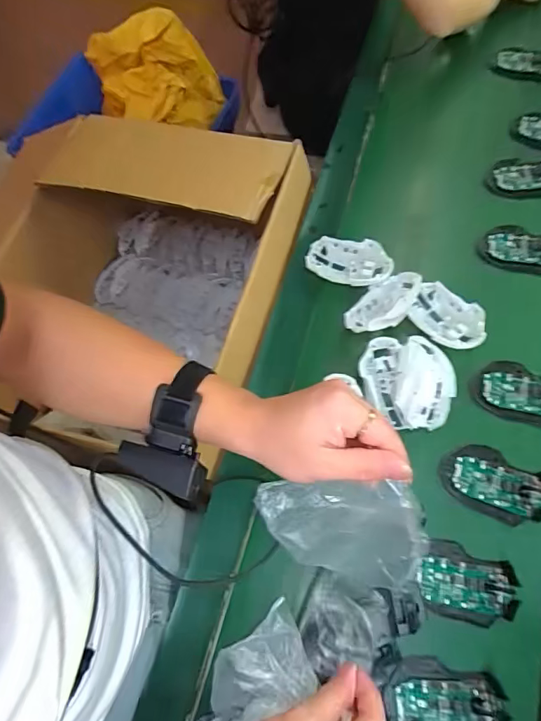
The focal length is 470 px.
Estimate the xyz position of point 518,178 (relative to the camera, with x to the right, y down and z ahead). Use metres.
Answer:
(0.367, -0.269, 0.695)

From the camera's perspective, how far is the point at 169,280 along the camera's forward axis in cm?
88.6

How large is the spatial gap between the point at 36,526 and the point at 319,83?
1.113m

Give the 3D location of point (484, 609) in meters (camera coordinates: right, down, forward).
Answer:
(0.222, 0.258, 0.487)

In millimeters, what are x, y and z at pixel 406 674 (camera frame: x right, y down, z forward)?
(137, 316, 472)

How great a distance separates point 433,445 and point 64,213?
31.16 inches

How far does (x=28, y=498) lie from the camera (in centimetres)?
32.7

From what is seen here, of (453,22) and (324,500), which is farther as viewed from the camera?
(453,22)

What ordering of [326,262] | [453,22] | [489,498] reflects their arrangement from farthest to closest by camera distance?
[453,22]
[326,262]
[489,498]

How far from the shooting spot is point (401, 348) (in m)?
0.579

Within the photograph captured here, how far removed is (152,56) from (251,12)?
1.328ft

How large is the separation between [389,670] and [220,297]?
2.016 ft

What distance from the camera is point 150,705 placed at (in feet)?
1.589

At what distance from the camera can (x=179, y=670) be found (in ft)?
1.618

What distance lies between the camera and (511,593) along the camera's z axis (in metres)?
0.482

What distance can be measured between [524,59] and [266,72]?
0.592 m

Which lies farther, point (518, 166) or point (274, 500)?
point (518, 166)

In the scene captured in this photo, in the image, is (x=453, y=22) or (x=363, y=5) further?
(x=363, y=5)

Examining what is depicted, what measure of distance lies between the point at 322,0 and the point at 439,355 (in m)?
0.860

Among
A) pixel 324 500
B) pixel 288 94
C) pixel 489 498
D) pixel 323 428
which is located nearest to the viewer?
pixel 323 428

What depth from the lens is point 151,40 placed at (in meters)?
1.272

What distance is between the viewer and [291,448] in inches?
13.72

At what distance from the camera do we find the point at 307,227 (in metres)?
0.678
